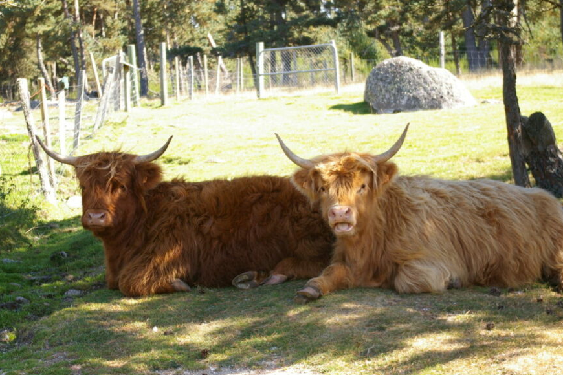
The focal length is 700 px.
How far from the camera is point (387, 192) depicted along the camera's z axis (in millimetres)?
6587

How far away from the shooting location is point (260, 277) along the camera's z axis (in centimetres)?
683

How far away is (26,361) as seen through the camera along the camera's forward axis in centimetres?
507

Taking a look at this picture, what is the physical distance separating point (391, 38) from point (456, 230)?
34.0 m

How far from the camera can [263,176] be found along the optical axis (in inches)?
293

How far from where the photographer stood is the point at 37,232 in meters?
10.1

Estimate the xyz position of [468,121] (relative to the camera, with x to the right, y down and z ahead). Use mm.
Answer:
(4279, -1506, 16007)

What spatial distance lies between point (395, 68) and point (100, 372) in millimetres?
16103

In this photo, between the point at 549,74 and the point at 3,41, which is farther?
the point at 3,41

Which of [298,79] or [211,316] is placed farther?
[298,79]

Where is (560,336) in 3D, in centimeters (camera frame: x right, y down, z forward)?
(190, 101, 476)

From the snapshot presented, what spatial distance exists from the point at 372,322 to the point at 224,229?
7.16 ft

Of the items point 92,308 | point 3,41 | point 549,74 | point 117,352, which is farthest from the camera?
point 3,41

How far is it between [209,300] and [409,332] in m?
2.08

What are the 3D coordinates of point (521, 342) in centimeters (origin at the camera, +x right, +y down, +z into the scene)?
(160, 104, 468)

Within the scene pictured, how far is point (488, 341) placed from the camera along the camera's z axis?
4.76 meters

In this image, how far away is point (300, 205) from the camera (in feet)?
23.0

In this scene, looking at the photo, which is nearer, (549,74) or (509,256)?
(509,256)

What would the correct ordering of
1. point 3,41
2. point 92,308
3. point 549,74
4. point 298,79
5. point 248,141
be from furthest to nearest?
point 3,41
point 298,79
point 549,74
point 248,141
point 92,308

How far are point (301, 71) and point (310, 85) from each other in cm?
85

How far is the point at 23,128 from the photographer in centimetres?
1979

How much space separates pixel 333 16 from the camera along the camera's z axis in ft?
127

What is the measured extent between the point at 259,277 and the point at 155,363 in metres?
2.06
